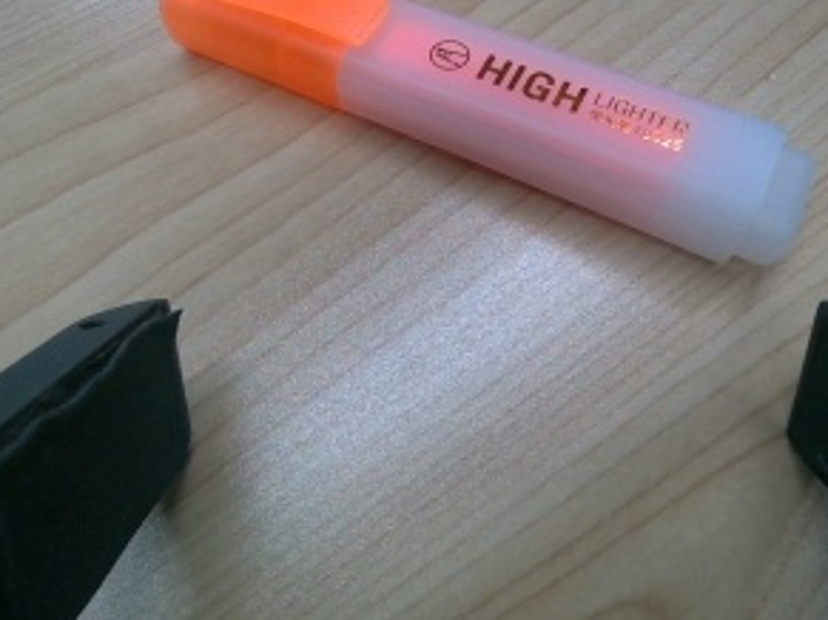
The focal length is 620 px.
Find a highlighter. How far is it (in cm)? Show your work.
Position in the image: (487, 120)
Edge pixels: (464, 157), (506, 36)
Span in pixels = √((506 − 464)² + (157 − 36)²) = 128 px
Actual span ≈ 2.2 cm
Depth = focal length × actual span / span in pixels = 620 × 2.2 / 128 = 10.7 cm
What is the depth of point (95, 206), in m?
0.111
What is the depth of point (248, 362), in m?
0.099
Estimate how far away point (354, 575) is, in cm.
8.7
